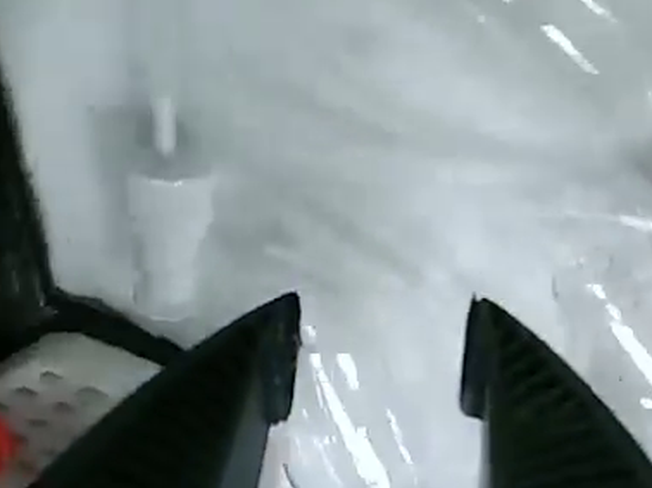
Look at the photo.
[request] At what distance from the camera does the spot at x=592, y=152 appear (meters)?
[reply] 0.209 meters.
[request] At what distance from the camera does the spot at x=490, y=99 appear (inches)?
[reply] 8.1 inches.
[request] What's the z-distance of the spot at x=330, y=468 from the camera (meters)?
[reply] 0.242 meters.
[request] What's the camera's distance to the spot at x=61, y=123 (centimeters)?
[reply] 21.0 centimeters.
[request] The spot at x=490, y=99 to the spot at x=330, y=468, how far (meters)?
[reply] 0.122 meters.
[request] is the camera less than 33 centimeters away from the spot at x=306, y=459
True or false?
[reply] True.
